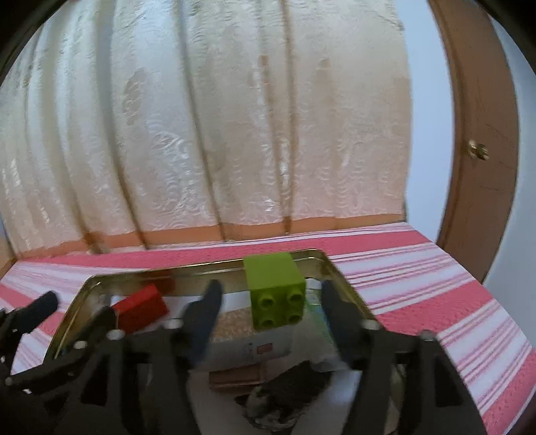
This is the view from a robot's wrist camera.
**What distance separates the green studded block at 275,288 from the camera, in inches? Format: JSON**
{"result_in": 3.7}

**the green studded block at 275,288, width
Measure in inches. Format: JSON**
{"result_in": 1.1}

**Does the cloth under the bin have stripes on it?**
Yes, the cloth under the bin is striped.

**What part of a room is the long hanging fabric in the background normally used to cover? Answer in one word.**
Window

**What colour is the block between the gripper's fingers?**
The block between the gripper's fingers is green.

